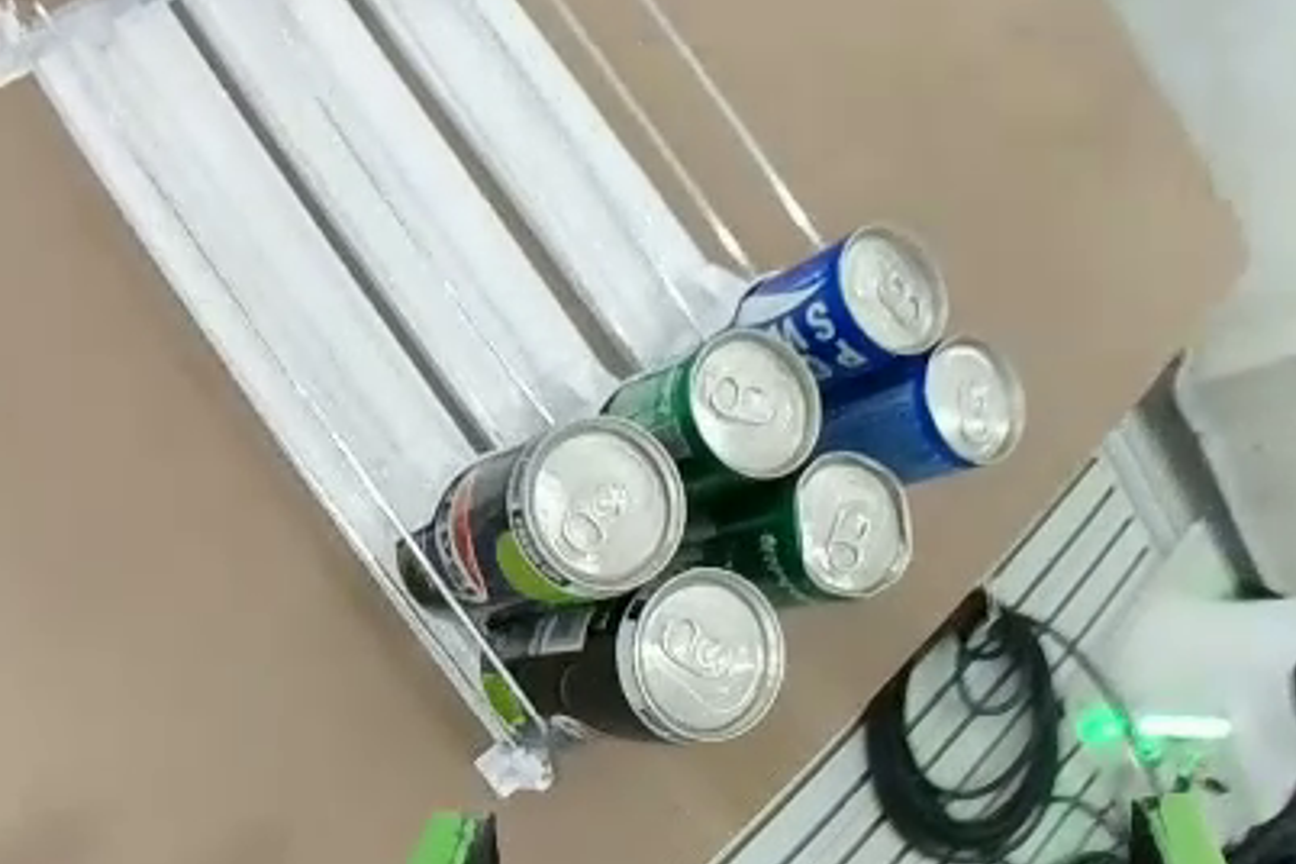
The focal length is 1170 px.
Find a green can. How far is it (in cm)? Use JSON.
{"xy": [820, 536], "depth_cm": 38.5}
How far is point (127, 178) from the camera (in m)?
0.43
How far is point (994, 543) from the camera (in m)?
0.61
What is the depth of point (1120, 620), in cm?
84.1
